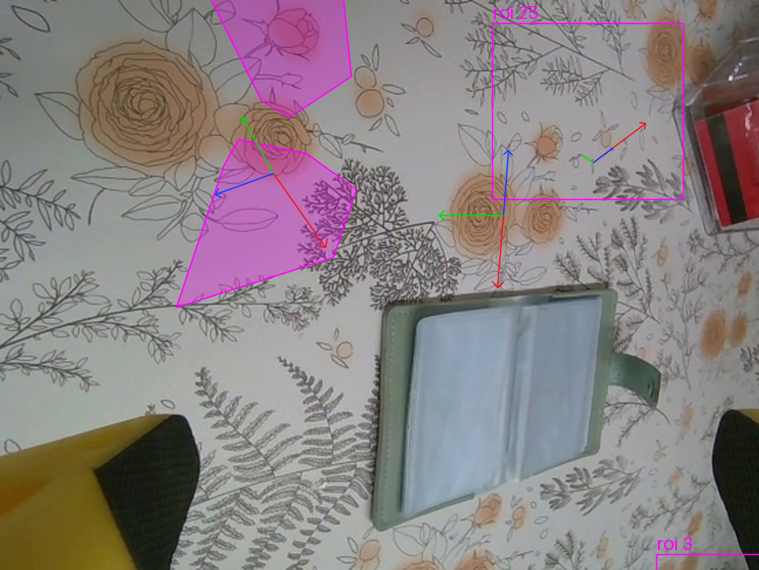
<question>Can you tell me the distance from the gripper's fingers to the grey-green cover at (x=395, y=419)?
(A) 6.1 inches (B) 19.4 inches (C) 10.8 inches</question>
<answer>A</answer>
